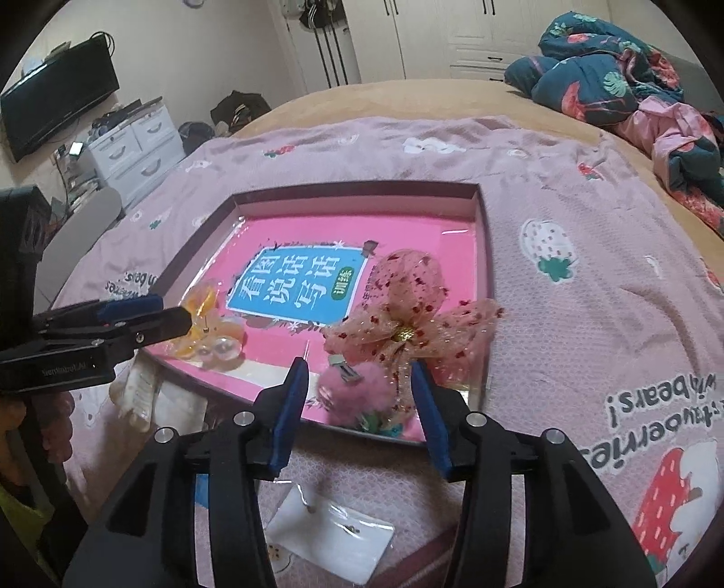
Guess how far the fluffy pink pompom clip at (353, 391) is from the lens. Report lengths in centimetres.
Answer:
Approximately 13.3 centimetres.
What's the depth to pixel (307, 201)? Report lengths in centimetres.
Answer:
30.3 centimetres, roughly.
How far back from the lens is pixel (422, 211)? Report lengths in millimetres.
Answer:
268 millimetres or so.
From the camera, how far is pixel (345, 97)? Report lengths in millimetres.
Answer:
I'd estimate 923 millimetres.
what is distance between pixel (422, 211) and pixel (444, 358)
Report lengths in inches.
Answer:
Close to 6.9 inches.
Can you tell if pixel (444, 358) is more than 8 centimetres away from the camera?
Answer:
yes
